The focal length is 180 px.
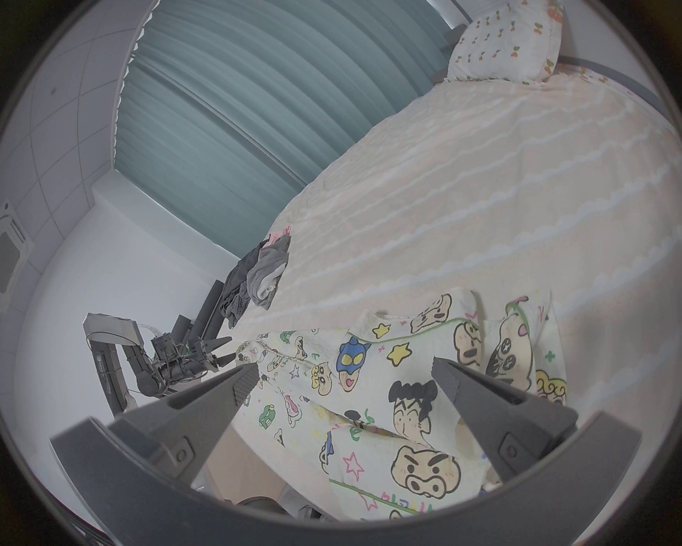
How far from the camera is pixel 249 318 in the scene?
2.094 ft

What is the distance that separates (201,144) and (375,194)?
192.6cm

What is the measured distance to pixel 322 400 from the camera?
195mm

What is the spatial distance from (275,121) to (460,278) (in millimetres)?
1671

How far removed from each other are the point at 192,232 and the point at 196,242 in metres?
0.156

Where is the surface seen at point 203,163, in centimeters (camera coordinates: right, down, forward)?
(-137.4, -110.1, 140.2)

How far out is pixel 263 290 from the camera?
549mm

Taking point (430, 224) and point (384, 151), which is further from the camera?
point (384, 151)

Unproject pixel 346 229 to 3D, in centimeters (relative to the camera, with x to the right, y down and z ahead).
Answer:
(1.4, -10.2, 42.6)

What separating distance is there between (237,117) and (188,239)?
174.1 cm

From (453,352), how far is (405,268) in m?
0.137

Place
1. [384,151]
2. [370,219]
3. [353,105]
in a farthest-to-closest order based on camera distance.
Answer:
[353,105], [384,151], [370,219]

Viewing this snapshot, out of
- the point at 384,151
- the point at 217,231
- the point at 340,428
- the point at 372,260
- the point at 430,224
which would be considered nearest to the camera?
the point at 340,428

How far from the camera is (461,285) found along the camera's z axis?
0.171 meters

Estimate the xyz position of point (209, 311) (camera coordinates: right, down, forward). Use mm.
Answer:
(-1705, 494, 2057)

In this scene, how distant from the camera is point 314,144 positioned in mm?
1297

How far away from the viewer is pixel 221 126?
1.138m

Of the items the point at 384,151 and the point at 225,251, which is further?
the point at 225,251

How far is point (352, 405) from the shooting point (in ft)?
0.514

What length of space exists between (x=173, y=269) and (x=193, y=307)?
561mm

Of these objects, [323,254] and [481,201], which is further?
[323,254]

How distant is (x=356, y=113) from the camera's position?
42.37 inches

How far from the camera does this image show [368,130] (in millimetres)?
1165
